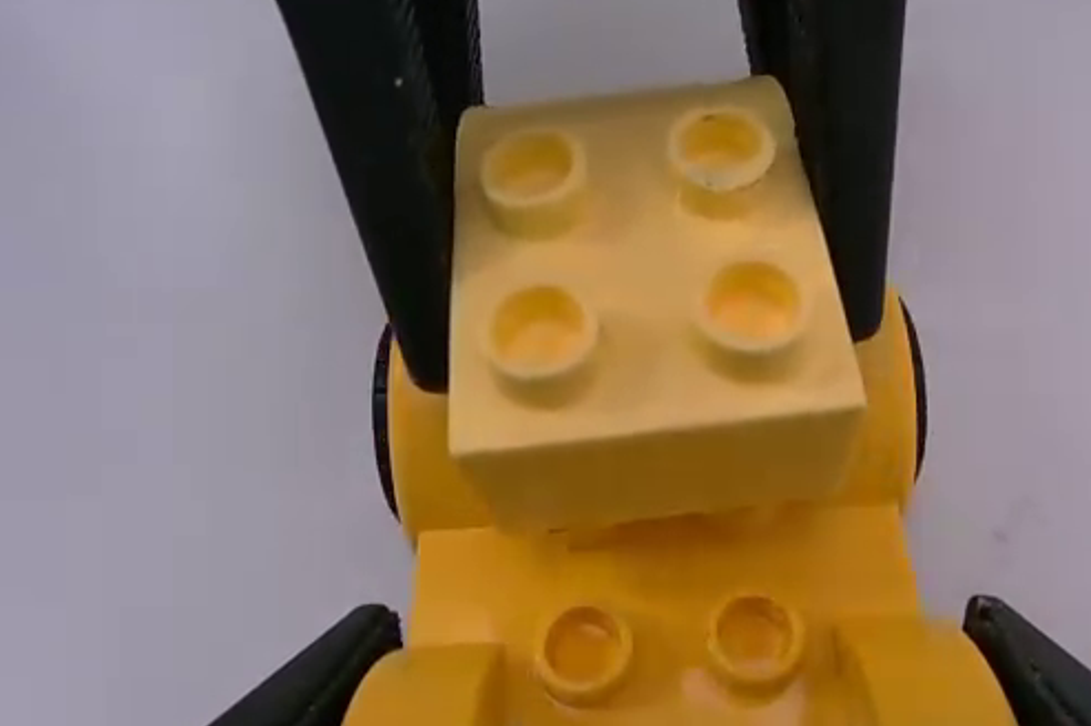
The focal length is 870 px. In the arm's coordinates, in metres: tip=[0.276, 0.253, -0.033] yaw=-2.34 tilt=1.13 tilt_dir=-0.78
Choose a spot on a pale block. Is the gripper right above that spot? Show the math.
Pale block: pixel (649, 291)
Going straight down, the gripper lands at: (677, 651)
Gap right in the picture ≈ -0.003 m
Gap up in the picture ≈ 0.017 m
Picture right, in the arm's axes = (cos(yaw), sin(yaw)) = (cos(-2.34), sin(-2.34)) = (-0.696, -0.718)
Picture up, in the arm's axes = (-sin(yaw), cos(yaw)) = (0.718, -0.696)
Move = gap right * picture right + gap up * picture up = -0.003 * (-0.696, -0.718) + 0.017 * (0.718, -0.696) = (0.014, -0.010) m
New position = tip + move = (0.276, 0.253) + (0.014, -0.010) = (0.290, 0.243) m
Distance to move = sqrt(0.014^2 + (-0.010)^2) = 0.017 m
Lined up (within 0.02 m)? 0.017 < 0.02, so yes
